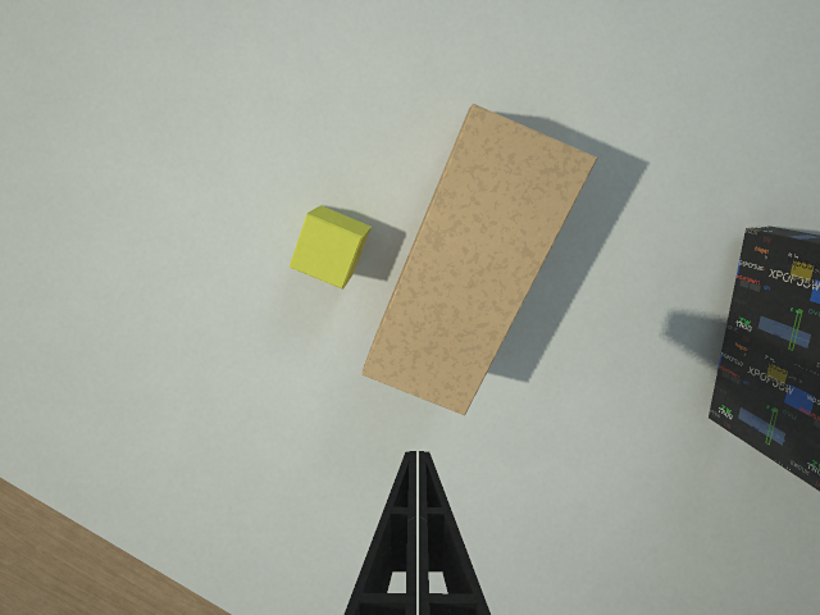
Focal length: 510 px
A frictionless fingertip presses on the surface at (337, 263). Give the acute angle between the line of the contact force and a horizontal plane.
90°
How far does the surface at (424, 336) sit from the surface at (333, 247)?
70 millimeters
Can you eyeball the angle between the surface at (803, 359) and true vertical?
18°
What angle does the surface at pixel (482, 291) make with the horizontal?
0°
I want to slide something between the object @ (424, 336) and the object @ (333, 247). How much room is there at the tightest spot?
27 millimeters
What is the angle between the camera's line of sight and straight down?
20°
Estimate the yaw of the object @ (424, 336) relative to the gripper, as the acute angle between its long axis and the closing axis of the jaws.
68°
